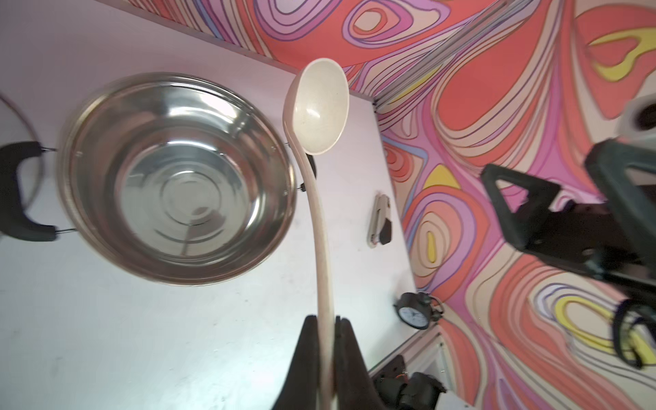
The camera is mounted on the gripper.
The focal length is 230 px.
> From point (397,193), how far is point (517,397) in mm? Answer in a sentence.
The Euclidean distance from point (397,193) to point (517,397) measures 599mm.
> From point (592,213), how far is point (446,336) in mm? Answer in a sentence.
The Euclidean distance from point (592,213) to point (446,336) measures 646mm.
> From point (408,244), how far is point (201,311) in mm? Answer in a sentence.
The Euclidean distance from point (408,244) to point (201,311) measures 648mm.
